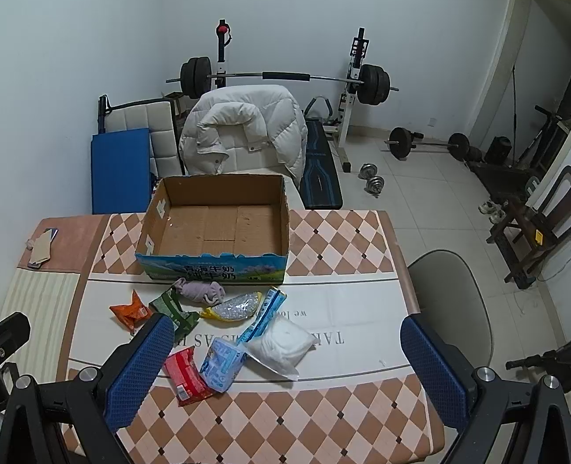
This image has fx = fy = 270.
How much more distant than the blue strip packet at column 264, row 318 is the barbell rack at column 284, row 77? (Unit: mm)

1108

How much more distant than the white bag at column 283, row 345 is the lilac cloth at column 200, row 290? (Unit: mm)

77

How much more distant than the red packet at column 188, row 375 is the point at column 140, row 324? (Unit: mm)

79

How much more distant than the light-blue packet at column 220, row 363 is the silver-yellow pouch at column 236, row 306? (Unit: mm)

93

